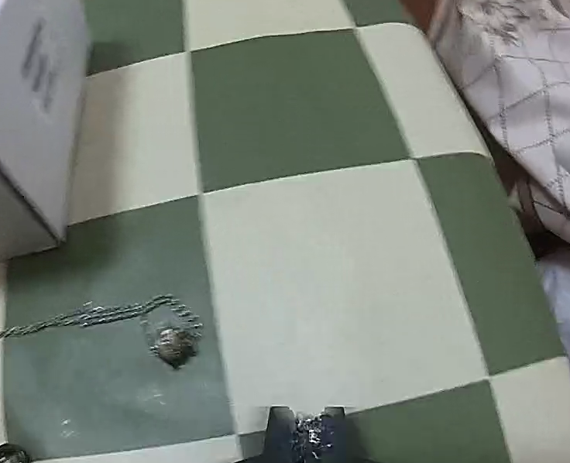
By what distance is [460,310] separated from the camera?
13.8cm

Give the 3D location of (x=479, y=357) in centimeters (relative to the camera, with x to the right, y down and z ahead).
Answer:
(5.8, 3.7, 13.1)

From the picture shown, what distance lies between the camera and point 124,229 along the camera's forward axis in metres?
0.16

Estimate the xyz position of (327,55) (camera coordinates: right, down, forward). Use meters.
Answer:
(0.017, -0.076, 0.195)

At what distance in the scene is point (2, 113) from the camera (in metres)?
0.12

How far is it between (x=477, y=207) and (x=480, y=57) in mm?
458

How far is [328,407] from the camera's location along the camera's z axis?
12.5cm

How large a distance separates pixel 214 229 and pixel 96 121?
0.08m

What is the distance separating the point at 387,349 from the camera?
0.13m

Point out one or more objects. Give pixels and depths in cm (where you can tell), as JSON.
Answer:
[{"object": "silver necklace", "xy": [77, 317]}, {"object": "green-and-white table", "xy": [348, 255], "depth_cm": 14.9}]

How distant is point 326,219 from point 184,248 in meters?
0.05

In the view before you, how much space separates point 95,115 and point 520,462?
0.20 m

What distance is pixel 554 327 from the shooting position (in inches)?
5.31

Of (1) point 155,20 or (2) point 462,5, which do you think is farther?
(2) point 462,5

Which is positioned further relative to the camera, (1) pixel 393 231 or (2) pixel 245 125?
(2) pixel 245 125

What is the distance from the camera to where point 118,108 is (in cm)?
18.6

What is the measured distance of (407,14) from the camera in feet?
0.71
